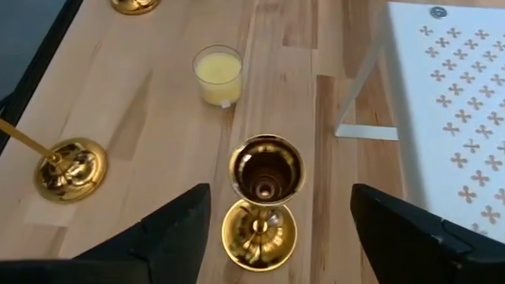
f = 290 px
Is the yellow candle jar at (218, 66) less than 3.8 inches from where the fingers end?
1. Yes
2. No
2.
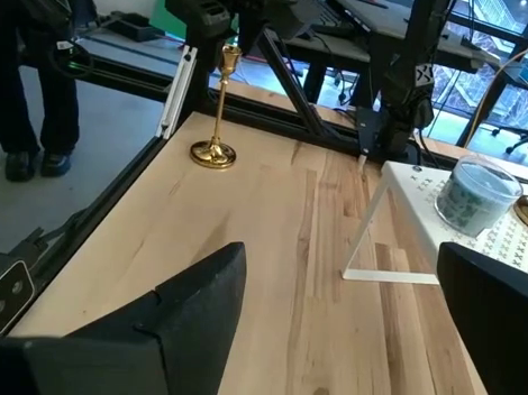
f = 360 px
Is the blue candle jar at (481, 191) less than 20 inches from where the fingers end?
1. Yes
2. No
1.
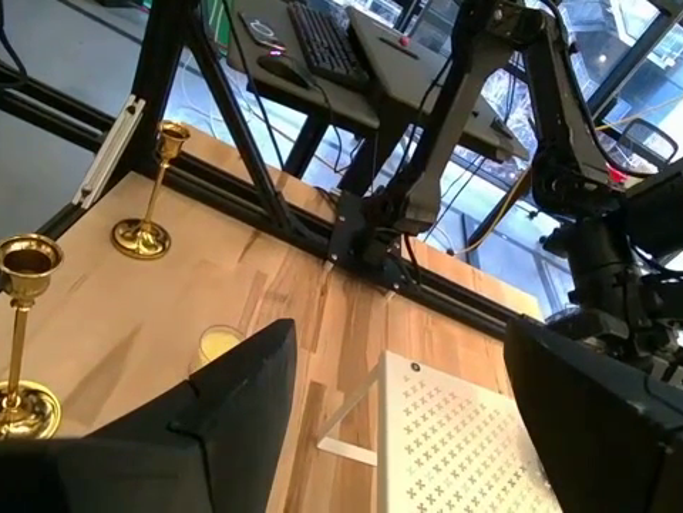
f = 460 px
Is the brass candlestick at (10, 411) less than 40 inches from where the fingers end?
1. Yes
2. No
1.
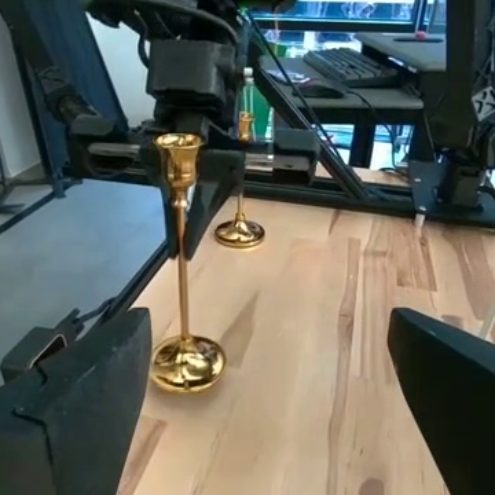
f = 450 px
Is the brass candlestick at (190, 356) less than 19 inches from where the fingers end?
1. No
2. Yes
2.
